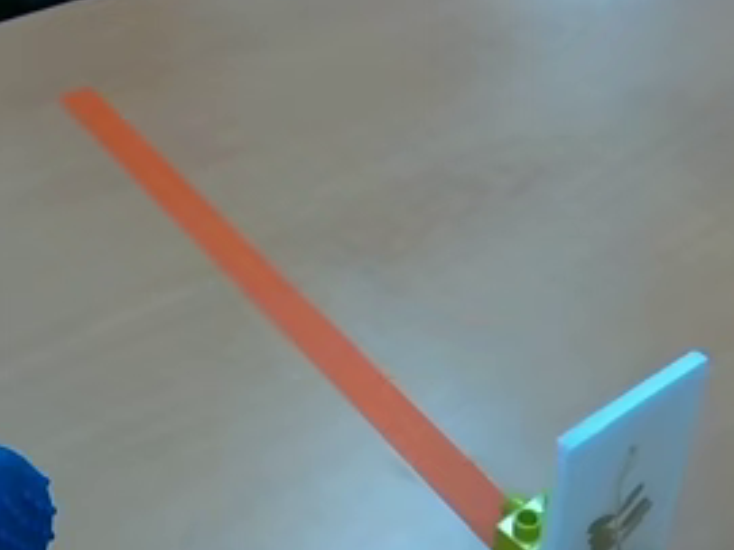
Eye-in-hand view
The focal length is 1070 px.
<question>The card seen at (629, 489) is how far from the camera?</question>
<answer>314 mm</answer>
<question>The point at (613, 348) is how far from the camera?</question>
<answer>424 mm</answer>
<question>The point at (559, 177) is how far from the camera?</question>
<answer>506 mm</answer>
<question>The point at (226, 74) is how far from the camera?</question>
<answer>572 mm</answer>
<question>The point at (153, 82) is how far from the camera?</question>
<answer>566 mm</answer>
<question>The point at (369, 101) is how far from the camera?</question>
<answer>552 mm</answer>
